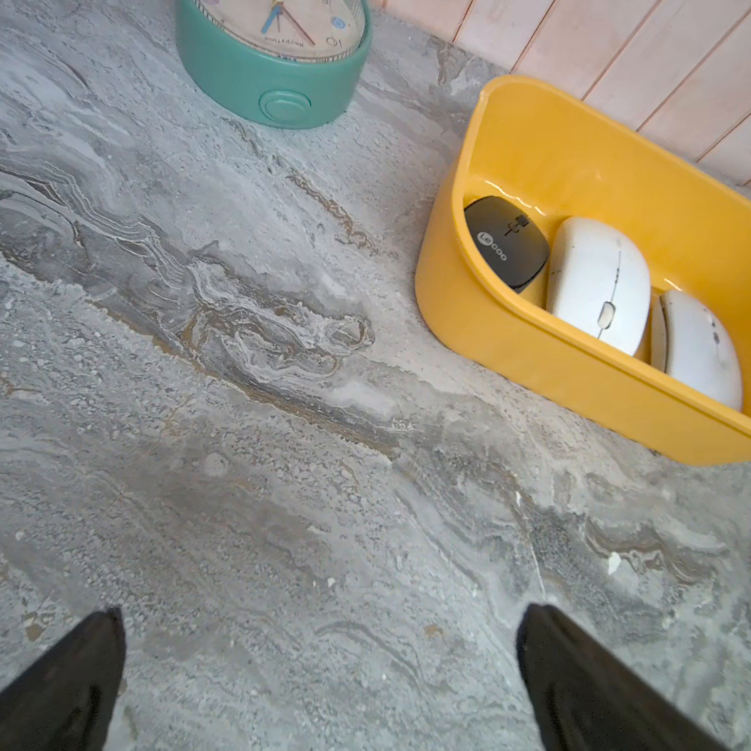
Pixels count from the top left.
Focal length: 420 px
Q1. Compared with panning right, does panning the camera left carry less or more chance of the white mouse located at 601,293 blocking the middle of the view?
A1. less

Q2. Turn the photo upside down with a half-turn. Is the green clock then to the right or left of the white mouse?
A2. right

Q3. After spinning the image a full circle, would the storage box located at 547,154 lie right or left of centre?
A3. right

